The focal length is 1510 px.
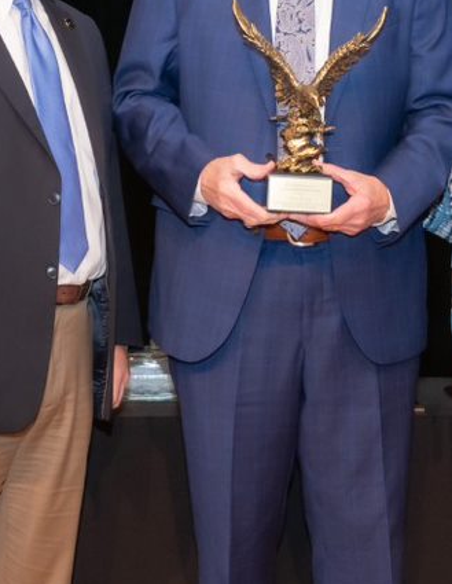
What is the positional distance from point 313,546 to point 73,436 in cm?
48

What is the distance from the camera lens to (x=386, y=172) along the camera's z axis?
258cm

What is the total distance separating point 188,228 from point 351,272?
0.29 m

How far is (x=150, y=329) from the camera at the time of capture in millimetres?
2689

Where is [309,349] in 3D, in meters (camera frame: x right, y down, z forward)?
(0.15, 0.10, 2.61)

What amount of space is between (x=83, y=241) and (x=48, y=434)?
34cm

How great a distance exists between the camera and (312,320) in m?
2.60

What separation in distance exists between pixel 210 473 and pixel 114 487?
0.34 metres

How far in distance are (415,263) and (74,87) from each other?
0.69 m

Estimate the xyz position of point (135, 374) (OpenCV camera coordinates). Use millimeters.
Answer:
(-197, 179, 3290)

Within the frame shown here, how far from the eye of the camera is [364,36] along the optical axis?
2.54 meters

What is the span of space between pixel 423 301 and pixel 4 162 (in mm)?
798

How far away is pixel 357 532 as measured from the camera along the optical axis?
267 centimetres

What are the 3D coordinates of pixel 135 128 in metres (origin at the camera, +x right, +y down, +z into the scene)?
(-0.16, -0.28, 2.64)

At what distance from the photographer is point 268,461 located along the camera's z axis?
2.65 metres

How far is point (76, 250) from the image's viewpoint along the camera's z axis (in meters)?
2.60

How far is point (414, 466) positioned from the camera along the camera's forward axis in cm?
292

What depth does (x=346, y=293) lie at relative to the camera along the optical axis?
102 inches
